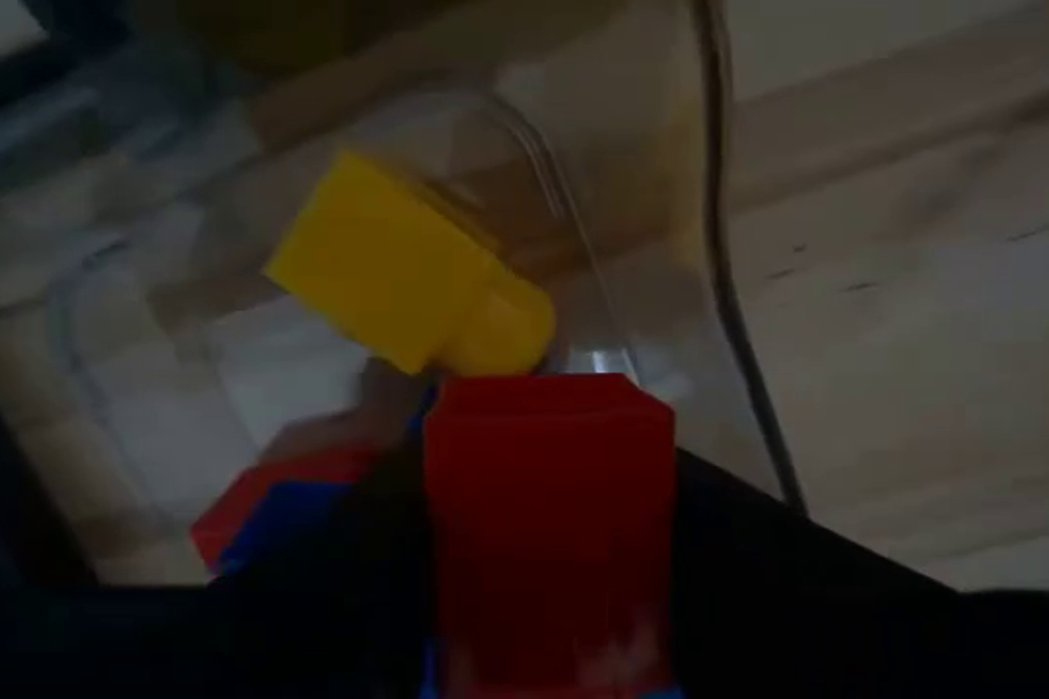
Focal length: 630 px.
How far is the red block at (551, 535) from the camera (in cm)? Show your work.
Real size: about 3.1 cm
Edges: (436, 535), (671, 535)
Apparent size = 671 - 436 = 235 px
Distance = focal length * real size / apparent size = 630 * 3.1 / 235 = 8.3 cm
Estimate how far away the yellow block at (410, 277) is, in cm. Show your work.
Real size: about 5.7 cm
Edges: (301, 207), (540, 361)
Apparent size = sqrt((540 - 301)^2 + (361 - 207)^2) = 284 px
Distance = focal length * real size / apparent size = 630 * 5.7 / 284 = 12.6 cm
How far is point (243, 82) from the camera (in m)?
0.151
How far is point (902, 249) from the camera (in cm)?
15.3
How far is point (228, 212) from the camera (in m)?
0.161
